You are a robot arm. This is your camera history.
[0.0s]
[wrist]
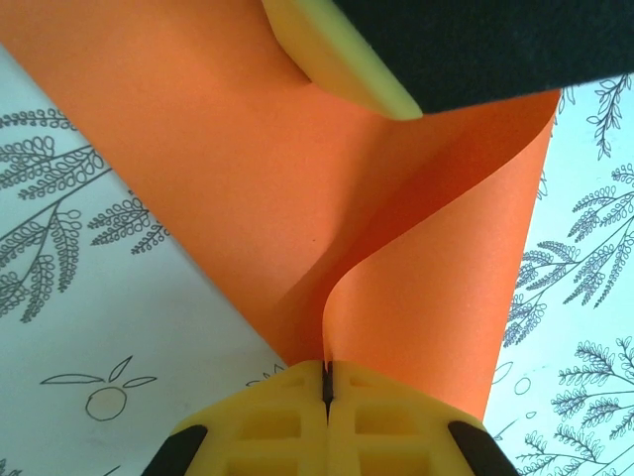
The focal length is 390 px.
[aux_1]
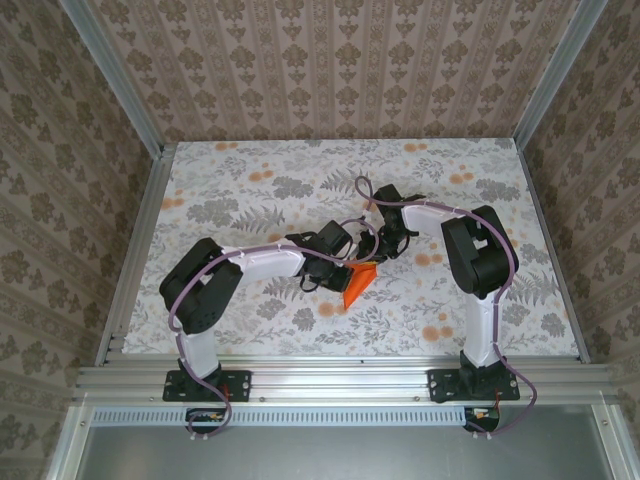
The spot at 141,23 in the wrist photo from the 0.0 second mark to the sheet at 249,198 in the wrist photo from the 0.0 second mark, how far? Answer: ~0.041 m
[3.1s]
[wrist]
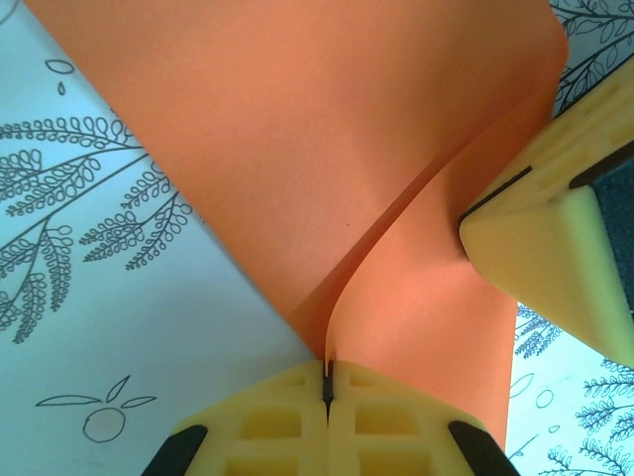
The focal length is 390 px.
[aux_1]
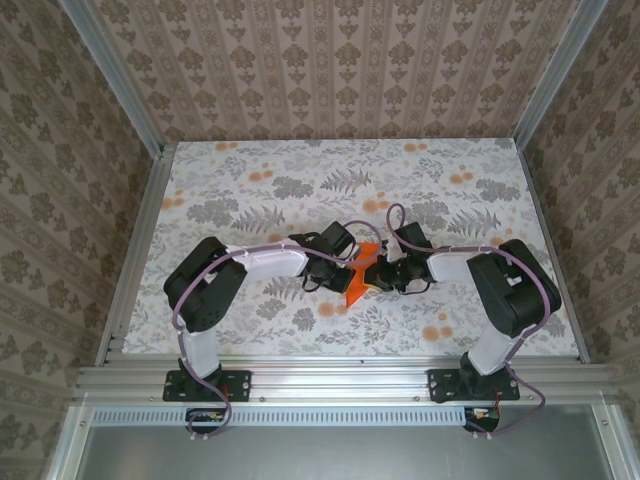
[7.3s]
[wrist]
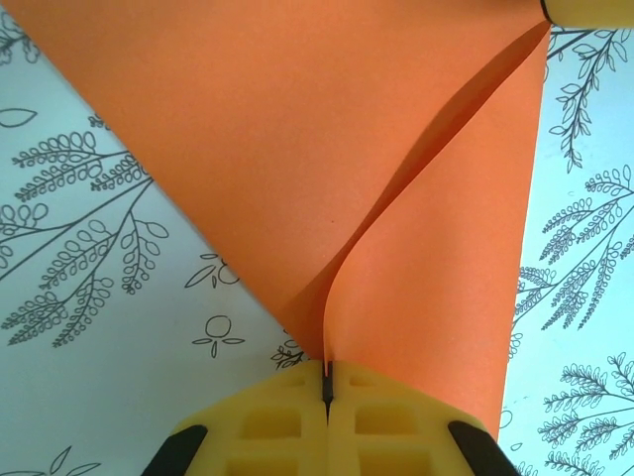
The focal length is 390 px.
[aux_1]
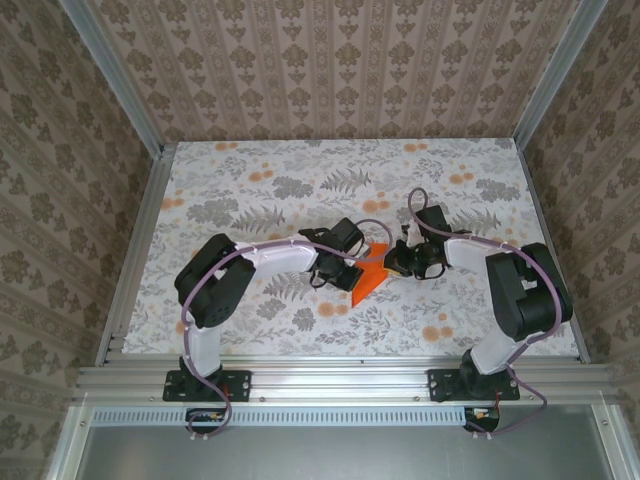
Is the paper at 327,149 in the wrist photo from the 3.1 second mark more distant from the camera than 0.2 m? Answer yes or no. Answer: No
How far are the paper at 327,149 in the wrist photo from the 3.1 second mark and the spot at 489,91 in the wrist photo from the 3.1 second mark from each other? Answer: ~0.045 m
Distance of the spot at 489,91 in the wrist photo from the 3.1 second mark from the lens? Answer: ~0.095 m
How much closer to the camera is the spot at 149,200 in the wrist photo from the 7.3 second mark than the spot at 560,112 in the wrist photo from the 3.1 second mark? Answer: 0.020 m
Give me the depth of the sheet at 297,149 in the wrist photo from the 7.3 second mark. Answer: ~0.086 m
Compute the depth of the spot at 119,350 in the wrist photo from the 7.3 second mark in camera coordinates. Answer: ~0.085 m
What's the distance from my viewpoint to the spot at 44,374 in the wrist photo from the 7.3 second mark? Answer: ~0.082 m
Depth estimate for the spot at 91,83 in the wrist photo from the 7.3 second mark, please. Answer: ~0.075 m
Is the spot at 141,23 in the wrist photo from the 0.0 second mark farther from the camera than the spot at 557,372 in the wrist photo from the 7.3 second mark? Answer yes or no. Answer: No
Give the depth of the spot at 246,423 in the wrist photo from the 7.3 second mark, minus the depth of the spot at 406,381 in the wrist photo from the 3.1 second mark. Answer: -0.030 m
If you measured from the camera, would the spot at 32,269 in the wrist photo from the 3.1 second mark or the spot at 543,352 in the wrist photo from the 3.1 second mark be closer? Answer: The spot at 32,269 in the wrist photo from the 3.1 second mark
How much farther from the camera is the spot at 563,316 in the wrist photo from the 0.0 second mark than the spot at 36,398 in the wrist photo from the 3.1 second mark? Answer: 0.045 m
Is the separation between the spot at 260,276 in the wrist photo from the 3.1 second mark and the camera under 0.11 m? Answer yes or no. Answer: Yes
